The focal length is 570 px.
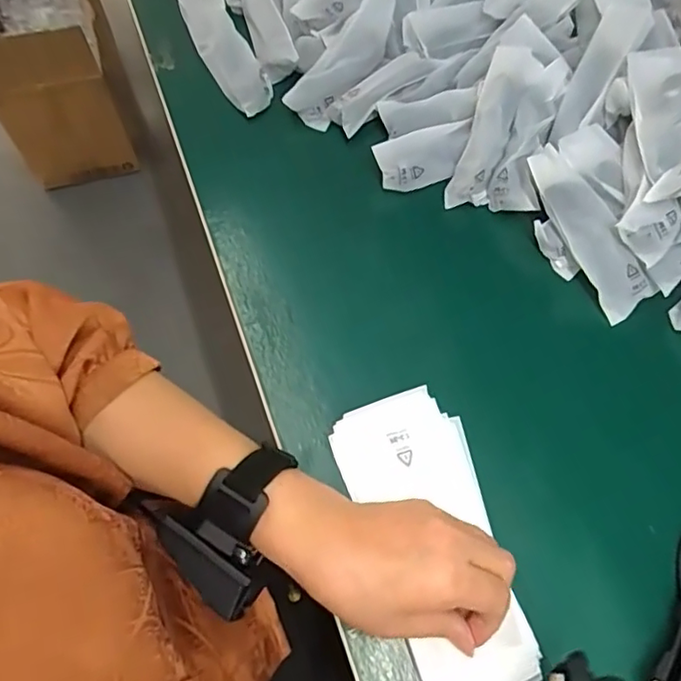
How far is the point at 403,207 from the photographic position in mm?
536

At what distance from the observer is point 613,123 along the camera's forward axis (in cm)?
49.3

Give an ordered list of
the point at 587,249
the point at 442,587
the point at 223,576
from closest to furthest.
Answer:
the point at 442,587
the point at 223,576
the point at 587,249

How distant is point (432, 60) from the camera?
54.4cm

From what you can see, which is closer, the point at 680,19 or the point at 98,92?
the point at 680,19

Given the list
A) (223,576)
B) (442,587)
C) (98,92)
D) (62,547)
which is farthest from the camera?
(98,92)

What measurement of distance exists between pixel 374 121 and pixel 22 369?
1.266ft

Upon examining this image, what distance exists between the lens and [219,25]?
0.55m

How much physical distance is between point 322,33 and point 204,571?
0.49m

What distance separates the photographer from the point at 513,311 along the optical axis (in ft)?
1.84

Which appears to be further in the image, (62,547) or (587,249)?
(587,249)

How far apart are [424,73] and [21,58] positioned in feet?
3.49

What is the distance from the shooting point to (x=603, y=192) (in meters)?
0.46

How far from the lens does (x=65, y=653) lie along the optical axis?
0.22 metres

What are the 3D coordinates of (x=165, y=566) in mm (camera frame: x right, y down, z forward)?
(-106, 137, 367)

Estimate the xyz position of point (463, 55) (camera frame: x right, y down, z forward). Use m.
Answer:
(0.123, -0.283, 0.547)

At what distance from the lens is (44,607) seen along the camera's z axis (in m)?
0.22

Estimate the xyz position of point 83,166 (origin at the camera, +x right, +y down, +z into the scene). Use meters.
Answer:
(-0.645, -0.440, 1.471)

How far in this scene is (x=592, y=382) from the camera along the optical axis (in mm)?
556

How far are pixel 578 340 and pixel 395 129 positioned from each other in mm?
271

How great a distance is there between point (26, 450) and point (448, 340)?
41.2 cm

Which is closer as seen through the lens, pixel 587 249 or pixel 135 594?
pixel 135 594

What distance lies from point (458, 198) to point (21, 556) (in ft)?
1.33
